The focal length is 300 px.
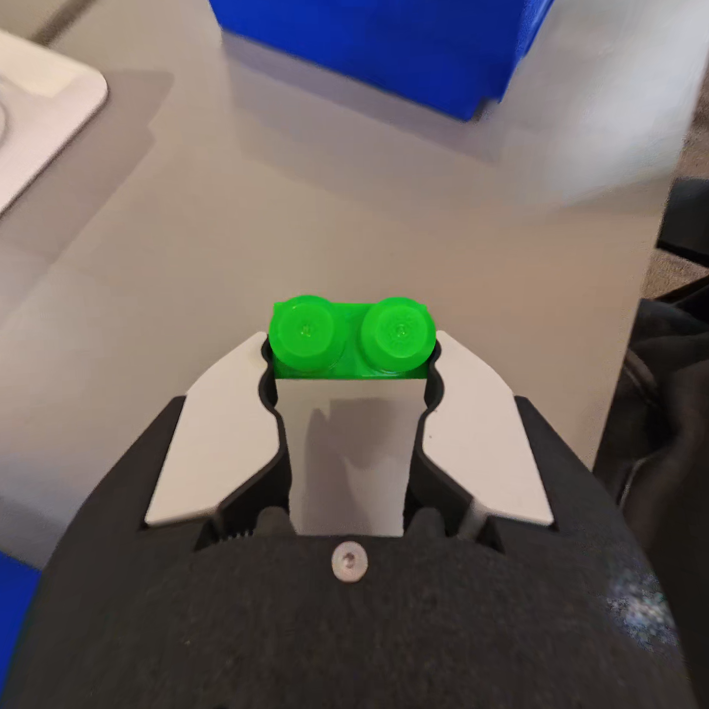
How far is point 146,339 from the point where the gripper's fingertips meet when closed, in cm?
17.0

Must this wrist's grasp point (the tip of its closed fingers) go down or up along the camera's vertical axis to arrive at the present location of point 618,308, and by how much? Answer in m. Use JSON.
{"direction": "up", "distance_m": 0.025}

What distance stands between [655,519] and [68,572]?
326 mm

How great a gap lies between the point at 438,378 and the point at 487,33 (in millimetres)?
258

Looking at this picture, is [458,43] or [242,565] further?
[458,43]

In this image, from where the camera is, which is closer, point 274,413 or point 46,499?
point 274,413

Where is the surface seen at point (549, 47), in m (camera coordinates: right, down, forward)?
(0.191, -0.300, 0.291)

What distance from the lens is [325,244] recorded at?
0.238 m

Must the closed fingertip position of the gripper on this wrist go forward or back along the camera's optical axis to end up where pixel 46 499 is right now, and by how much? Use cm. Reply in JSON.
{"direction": "forward", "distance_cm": 4.9}

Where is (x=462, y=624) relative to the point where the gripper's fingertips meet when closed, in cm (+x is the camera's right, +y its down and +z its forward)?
(1.6, 4.8, -10.1)

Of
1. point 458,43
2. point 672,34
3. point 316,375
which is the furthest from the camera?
point 672,34

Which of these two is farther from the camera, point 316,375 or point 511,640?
point 316,375

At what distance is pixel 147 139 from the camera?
0.262 m

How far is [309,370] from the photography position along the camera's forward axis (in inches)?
4.10

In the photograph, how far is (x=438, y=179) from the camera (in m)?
0.253

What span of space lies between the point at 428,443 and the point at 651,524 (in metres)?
0.264

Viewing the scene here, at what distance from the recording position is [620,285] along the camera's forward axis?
23.0 centimetres

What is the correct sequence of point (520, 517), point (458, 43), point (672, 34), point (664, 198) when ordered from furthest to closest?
point (672, 34)
point (664, 198)
point (458, 43)
point (520, 517)

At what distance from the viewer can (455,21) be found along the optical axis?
20.5 centimetres

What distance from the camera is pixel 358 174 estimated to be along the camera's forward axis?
0.835 ft

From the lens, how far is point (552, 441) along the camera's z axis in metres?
0.075

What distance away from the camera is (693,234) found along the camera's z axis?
10.30 inches

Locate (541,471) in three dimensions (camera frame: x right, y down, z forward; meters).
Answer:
(0.042, 0.026, 0.067)

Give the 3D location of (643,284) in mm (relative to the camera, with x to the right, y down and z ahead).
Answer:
(223, -54, 230)

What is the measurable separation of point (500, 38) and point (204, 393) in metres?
0.291

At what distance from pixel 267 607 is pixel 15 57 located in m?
0.497

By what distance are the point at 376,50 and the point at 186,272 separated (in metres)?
0.240
